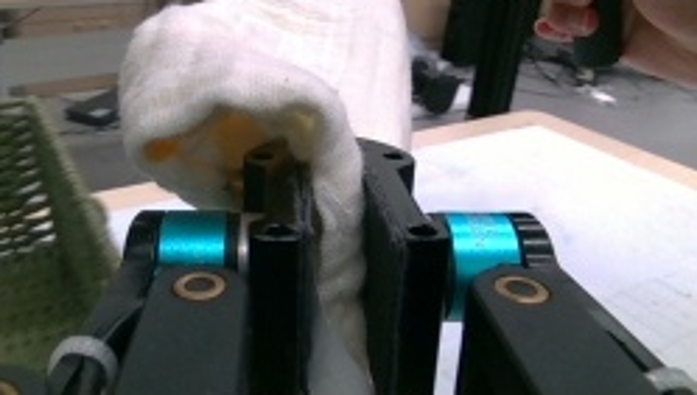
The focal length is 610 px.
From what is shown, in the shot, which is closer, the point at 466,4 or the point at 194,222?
the point at 194,222

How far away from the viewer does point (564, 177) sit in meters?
0.646

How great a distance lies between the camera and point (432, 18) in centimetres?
328.7

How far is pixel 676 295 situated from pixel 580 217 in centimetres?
11.2

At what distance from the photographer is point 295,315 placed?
3.10 inches

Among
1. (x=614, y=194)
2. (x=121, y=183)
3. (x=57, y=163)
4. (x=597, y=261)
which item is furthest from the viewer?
(x=121, y=183)

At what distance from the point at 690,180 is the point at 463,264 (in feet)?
2.291

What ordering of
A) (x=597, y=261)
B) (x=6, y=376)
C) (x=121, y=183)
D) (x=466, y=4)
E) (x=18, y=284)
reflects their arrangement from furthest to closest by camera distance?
(x=466, y=4) → (x=121, y=183) → (x=597, y=261) → (x=18, y=284) → (x=6, y=376)

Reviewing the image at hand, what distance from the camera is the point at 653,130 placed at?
281.6 centimetres

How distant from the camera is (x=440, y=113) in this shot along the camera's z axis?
8.270 ft

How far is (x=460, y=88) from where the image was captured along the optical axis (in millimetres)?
2667

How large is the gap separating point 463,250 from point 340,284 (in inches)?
0.73

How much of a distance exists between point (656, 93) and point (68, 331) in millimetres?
3466

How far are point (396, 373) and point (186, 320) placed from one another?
0.032 meters

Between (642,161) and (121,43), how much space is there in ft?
5.310

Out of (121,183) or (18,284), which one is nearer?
(18,284)

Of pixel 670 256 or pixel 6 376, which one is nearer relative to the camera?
pixel 6 376

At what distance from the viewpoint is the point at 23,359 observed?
1.075ft

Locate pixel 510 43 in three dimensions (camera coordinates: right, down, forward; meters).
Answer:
(0.406, -0.394, 1.597)

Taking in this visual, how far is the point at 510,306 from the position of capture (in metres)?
0.071

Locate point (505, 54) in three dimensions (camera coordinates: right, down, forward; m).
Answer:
(0.393, -0.367, 1.603)

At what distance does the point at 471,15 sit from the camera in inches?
116.40

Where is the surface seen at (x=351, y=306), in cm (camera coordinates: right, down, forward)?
(0.0, 1.6, 9.0)
